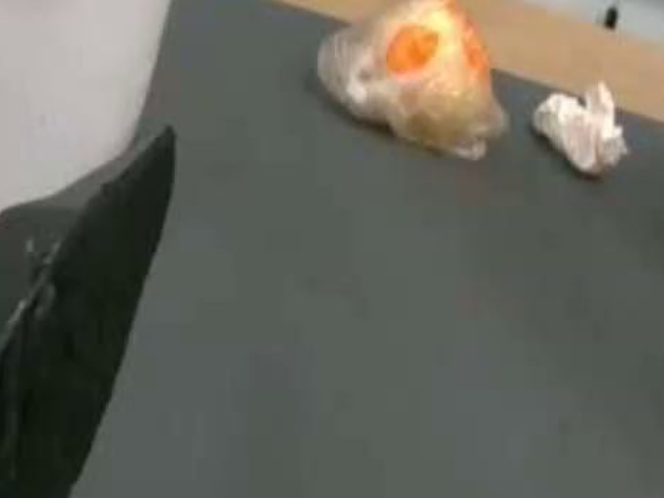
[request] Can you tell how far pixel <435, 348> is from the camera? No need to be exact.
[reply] 26 centimetres.
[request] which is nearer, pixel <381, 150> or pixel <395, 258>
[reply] Pixel <395, 258>.
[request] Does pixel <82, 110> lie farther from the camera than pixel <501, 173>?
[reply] No.
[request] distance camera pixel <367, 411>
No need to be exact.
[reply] 23 centimetres.
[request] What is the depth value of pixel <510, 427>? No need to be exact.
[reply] 24 centimetres.
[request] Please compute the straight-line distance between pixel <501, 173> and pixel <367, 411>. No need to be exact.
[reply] 19 centimetres.
